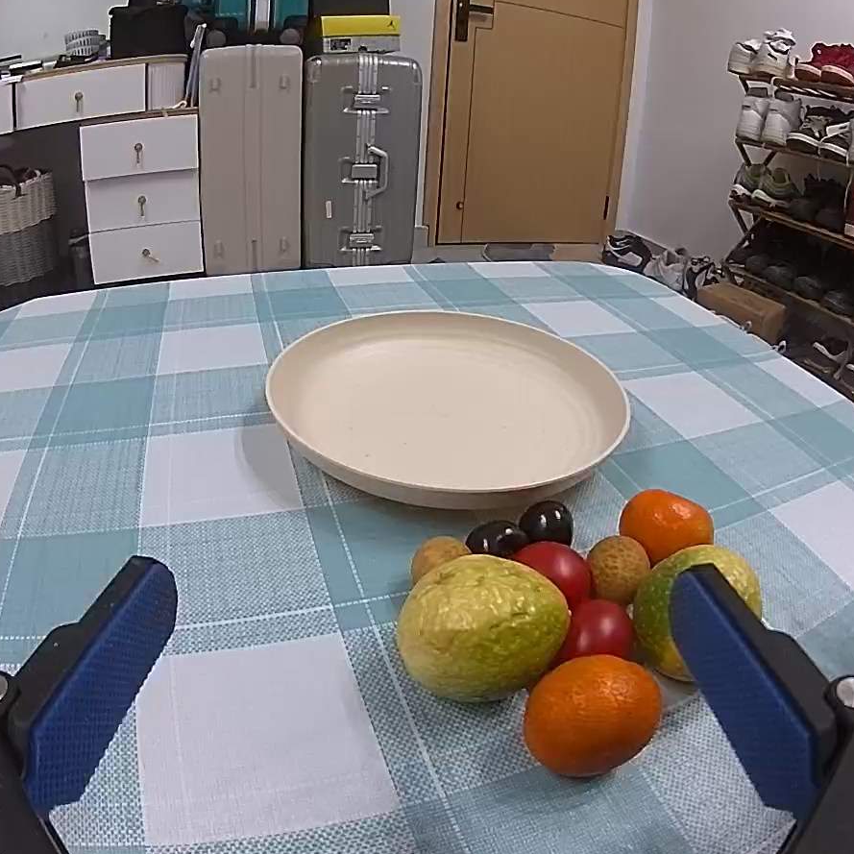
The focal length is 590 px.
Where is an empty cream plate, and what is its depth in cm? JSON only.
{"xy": [448, 405], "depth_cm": 35.3}
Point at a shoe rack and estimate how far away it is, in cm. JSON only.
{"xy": [832, 175], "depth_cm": 139.9}
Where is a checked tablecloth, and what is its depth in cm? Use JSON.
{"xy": [265, 751], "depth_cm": 16.0}
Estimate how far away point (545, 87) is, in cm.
220.9
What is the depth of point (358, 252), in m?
1.79
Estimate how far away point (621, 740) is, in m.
0.14
